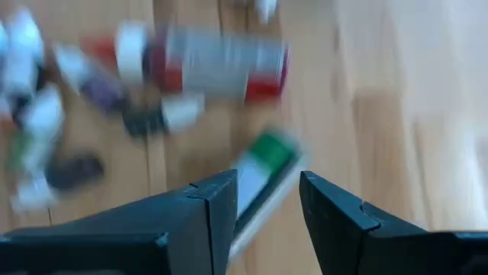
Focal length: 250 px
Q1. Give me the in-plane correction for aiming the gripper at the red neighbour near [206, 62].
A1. 3.4 cm left and 4.7 cm up

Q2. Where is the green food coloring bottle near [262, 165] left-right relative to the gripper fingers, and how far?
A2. 0.2 cm left

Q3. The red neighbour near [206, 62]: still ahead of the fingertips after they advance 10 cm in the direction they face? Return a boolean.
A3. False

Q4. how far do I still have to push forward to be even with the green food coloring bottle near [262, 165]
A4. About 4.3 cm

